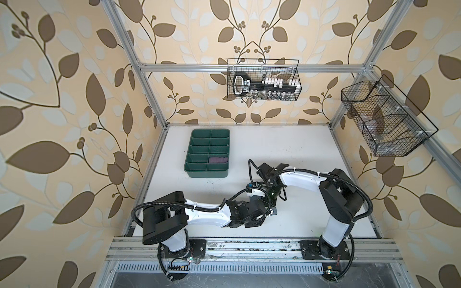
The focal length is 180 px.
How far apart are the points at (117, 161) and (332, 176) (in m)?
0.860
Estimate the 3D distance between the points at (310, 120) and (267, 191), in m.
0.706
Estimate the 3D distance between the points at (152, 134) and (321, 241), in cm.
102.9
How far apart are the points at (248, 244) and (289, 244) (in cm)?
18.1
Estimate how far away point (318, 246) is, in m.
0.746
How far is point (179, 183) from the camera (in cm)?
95.7
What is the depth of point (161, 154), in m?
1.089
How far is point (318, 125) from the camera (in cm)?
122.7
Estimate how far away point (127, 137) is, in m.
0.873
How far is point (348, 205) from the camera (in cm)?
48.2
